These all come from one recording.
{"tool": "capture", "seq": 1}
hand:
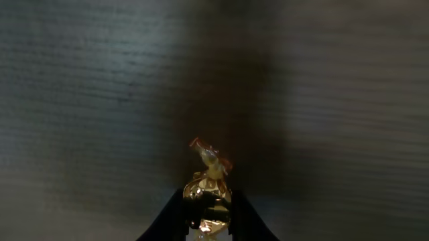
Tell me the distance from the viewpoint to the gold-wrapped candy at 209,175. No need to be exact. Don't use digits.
Nine centimetres
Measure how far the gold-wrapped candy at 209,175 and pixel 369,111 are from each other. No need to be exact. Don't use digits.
Seven centimetres
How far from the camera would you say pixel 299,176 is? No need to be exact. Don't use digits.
Ten centimetres
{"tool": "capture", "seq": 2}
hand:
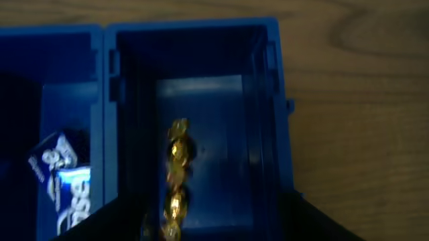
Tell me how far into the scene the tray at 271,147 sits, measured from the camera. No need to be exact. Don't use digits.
Thirteen centimetres
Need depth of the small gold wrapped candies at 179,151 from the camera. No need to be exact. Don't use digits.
Eighteen centimetres
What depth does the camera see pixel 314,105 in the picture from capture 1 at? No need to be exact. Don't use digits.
Nine centimetres
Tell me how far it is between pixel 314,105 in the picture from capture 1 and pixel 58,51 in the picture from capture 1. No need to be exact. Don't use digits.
Eleven centimetres
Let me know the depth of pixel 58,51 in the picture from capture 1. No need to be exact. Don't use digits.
Nine centimetres
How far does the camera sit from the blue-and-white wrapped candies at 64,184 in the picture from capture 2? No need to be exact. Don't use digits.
Fifteen centimetres
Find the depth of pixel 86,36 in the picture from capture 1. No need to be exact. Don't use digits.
Eight centimetres
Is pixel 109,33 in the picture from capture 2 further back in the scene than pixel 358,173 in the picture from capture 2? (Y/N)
N
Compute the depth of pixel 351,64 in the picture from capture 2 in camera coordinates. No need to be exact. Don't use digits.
Twenty-two centimetres
